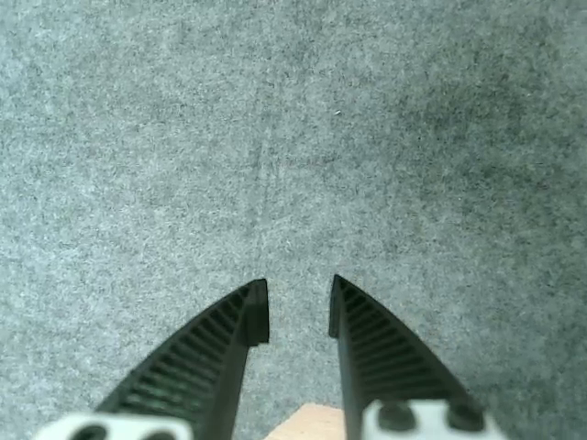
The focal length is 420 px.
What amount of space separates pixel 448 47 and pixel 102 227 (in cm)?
20.1

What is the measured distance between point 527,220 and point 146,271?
0.208 meters

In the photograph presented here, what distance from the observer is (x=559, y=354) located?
231 mm

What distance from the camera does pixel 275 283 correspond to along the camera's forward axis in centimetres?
22.4

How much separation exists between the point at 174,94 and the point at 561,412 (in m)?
0.273

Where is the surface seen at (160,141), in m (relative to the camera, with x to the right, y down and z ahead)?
(-0.065, -0.039, 0.219)

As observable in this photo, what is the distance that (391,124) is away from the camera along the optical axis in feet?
0.714

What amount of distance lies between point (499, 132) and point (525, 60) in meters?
0.036

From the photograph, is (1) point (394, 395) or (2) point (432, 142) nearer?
(1) point (394, 395)

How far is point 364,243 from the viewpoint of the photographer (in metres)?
0.226

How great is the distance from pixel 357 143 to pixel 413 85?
0.130ft

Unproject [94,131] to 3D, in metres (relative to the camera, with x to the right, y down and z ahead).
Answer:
(-0.100, -0.044, 0.220)

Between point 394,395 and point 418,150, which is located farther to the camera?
point 418,150

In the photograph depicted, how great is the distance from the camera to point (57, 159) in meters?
0.222

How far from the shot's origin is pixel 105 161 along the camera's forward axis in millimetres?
221

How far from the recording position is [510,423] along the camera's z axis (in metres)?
0.229

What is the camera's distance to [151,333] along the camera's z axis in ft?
0.743

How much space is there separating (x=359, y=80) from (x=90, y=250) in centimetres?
16.8

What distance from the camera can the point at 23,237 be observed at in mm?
226

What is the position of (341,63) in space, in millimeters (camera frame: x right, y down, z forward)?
(29, -78, 213)

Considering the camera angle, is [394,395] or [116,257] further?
[116,257]
